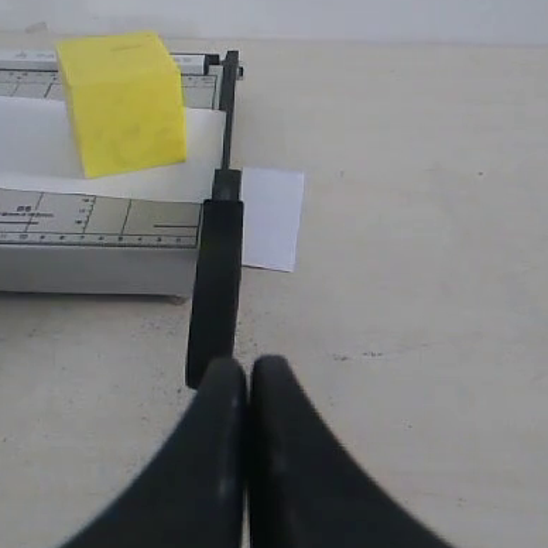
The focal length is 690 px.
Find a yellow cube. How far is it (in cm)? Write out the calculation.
Pixel: (120, 79)
Endpoints: (114, 36), (136, 170)
Size in pixels = sqrt((136 - 114)**2 + (170 - 36)**2) = 136 px
Actual size ~ 8.1 cm
Distance = focal length * actual size / size in pixels = 690 * 8.1 / 136 = 41.1 cm
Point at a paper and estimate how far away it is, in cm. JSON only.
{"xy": [10, 143], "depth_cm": 43.5}
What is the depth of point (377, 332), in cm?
36.1
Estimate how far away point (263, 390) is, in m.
0.102
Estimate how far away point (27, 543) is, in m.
0.271
